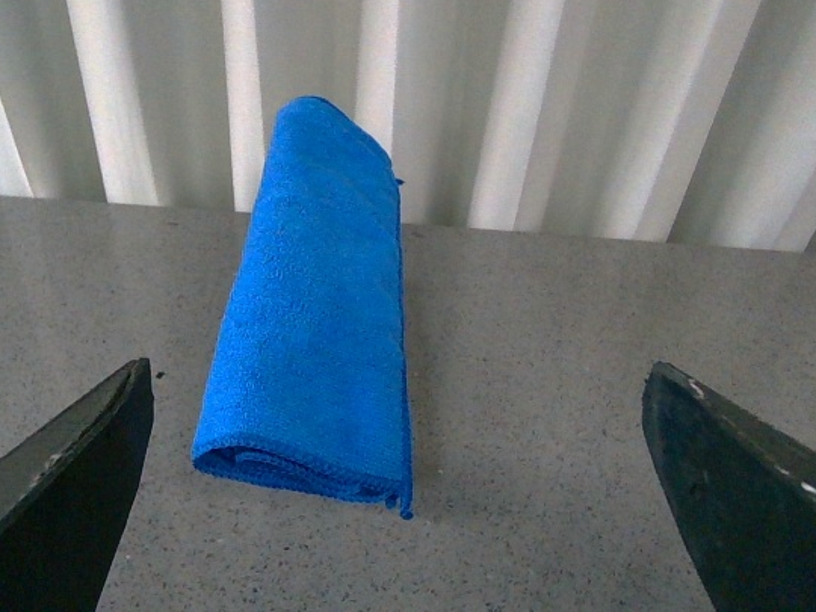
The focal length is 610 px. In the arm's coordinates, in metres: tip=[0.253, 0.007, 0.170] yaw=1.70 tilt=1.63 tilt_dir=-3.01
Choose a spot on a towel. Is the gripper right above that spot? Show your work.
Towel: at (306, 401)
Going straight down, the gripper lands: below the image
Error right in the image ≈ -0.021 m
Error up in the image ≈ 0.167 m
Image right, in the arm's axes = (cos(yaw), sin(yaw)) = (cos(1.70), sin(1.70)) = (-0.129, 0.992)
Image up, in the arm's axes = (-sin(yaw), cos(yaw)) = (-0.992, -0.129)
Move = error right × image right + error up × image up = -0.021 × (-0.129, 0.992) + 0.167 × (-0.992, -0.129) = (-0.163, -0.042) m
Goal = tip + move = (0.253, 0.007) + (-0.163, -0.042) = (0.090, -0.035) m
Distance to move = √((-0.163)² + (-0.042)²) = 0.168 m
Lined up (within 0.02 m)? 0.168 ≥ 0.02, so no
